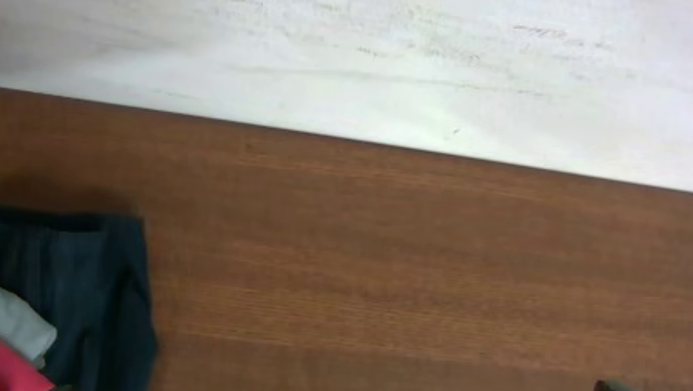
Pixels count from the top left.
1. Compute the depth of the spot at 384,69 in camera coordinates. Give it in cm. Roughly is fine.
approximately 30 cm
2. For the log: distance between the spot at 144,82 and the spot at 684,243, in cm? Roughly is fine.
approximately 41 cm
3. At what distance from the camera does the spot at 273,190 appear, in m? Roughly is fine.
approximately 0.36 m
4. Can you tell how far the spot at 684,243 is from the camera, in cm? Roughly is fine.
approximately 40 cm
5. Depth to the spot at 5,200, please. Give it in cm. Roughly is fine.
approximately 33 cm
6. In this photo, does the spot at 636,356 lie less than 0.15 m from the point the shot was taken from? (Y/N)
N
